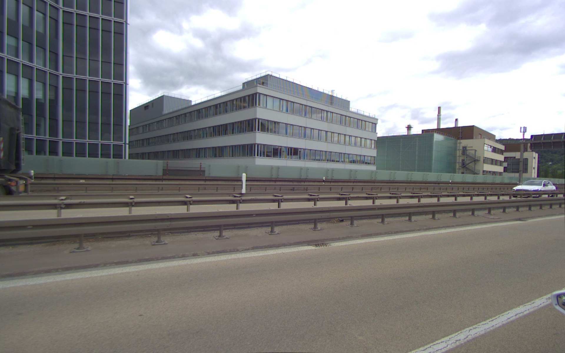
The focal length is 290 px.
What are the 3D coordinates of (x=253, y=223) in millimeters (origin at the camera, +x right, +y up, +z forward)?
(-845, -1149, 7787)

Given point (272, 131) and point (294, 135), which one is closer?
point (272, 131)

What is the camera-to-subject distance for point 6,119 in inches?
391

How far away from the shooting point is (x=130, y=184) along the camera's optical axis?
59.8ft

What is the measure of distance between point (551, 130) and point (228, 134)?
2080 inches

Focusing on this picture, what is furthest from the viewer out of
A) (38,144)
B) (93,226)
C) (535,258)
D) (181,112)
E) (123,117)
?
(181,112)

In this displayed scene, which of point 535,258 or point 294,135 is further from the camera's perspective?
point 294,135

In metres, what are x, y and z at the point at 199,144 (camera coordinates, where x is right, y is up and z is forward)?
(-16.33, 6.26, 55.87)

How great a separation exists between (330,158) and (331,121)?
6.76 meters

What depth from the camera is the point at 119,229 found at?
532cm

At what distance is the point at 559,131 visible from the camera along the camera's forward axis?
1824 inches

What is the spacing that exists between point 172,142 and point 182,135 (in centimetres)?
515

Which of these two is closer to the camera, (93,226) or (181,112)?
(93,226)

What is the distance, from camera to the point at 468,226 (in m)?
9.31

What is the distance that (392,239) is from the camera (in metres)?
7.09

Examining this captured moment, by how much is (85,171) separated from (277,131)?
103ft

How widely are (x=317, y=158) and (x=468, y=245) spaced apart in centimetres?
4728

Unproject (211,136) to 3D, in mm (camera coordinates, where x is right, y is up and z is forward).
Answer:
(-13305, 7297, 52630)

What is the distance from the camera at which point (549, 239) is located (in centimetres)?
740

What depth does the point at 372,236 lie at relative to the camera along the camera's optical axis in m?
7.50

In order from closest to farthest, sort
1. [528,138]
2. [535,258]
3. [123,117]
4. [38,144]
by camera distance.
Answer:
[535,258]
[38,144]
[123,117]
[528,138]

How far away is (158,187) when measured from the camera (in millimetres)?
20229

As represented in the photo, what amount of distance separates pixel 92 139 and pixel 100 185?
90.5 ft
